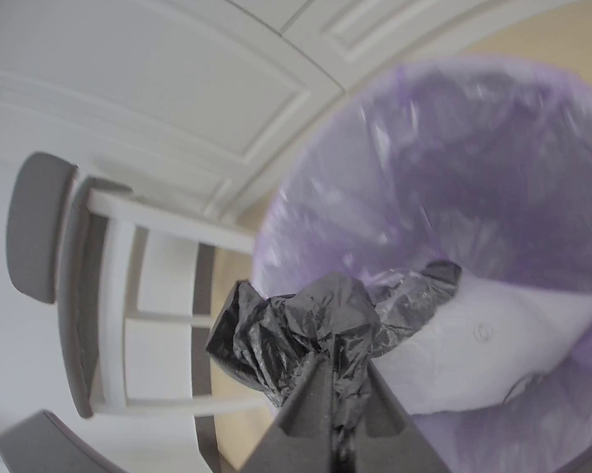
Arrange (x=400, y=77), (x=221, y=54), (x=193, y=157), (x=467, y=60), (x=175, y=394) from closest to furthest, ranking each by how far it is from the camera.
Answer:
1. (x=467, y=60)
2. (x=400, y=77)
3. (x=221, y=54)
4. (x=193, y=157)
5. (x=175, y=394)

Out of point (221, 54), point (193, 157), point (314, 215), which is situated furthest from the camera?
point (193, 157)

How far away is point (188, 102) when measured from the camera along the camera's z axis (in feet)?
1.461

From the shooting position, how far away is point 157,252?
97.4 cm

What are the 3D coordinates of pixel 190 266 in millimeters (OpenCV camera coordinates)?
(-527, 145, 1049)

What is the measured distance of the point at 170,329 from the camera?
0.895 metres

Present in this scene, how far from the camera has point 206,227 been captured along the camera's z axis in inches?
12.40

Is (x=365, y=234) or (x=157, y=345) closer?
(x=365, y=234)

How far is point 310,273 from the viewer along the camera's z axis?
181 mm

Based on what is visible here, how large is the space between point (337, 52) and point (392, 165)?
36.6 cm

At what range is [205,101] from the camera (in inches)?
17.67

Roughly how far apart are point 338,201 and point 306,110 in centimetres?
41.3

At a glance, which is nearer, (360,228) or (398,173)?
(398,173)

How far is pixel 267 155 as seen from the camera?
2.055ft

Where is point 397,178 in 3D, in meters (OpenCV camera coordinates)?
(0.072, -0.042, 0.141)

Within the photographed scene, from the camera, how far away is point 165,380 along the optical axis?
797 mm

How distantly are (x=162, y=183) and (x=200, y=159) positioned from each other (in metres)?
0.213

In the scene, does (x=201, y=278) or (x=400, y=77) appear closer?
(x=400, y=77)

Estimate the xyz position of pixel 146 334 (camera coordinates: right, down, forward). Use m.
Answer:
(-0.674, 0.416, 0.827)

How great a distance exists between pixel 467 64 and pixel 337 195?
0.121 meters

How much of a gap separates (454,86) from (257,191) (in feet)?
2.497

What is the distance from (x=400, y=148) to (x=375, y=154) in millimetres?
17

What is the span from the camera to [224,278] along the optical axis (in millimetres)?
952
